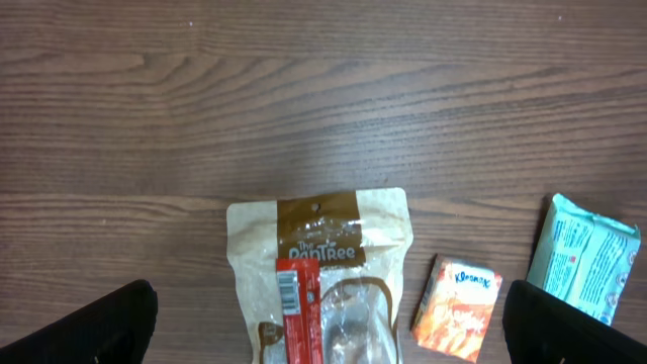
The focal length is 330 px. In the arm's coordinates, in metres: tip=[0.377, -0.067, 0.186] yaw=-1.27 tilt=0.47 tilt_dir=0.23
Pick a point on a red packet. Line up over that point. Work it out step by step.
Red packet: at (297, 271)
Going straight down, the gripper lands at: (315, 226)
Offset right in the picture ≈ -0.013 m
Offset up in the picture ≈ -0.033 m
Picture right, in the arm's axes = (cos(yaw), sin(yaw)) = (cos(-1.27), sin(-1.27)) = (0.296, -0.955)
Picture up, in the arm's axes = (-sin(yaw), cos(yaw)) = (0.955, 0.296)
Move = offset right × picture right + offset up × picture up = -0.013 × (0.296, -0.955) + (-0.033) × (0.955, 0.296) = (-0.035, 0.003) m
Goal = tip + move = (0.377, -0.067) + (-0.035, 0.003) = (0.342, -0.064) m
Length of the move = √((-0.035)² + 0.003²) = 0.035 m
Lined up before the move (within 0.02 m)? 0.035 ≥ 0.02, so no
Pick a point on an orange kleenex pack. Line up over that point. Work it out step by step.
Orange kleenex pack: at (461, 292)
Going straight down, the gripper lands at: (315, 226)
Offset right in the picture ≈ 0.118 m
Offset up in the picture ≈ -0.052 m
Picture right, in the arm's axes = (cos(yaw), sin(yaw)) = (cos(-1.27), sin(-1.27)) = (0.296, -0.955)
Picture up, in the arm's axes = (-sin(yaw), cos(yaw)) = (0.955, 0.296)
Move = offset right × picture right + offset up × picture up = 0.118 × (0.296, -0.955) + (-0.052) × (0.955, 0.296) = (-0.015, -0.128) m
Goal = tip + move = (0.377, -0.067) + (-0.015, -0.128) = (0.362, -0.195) m
Length of the move = √((-0.015)² + (-0.128)²) = 0.129 m
Lined up before the move (within 0.02 m)? 0.129 ≥ 0.02, so no
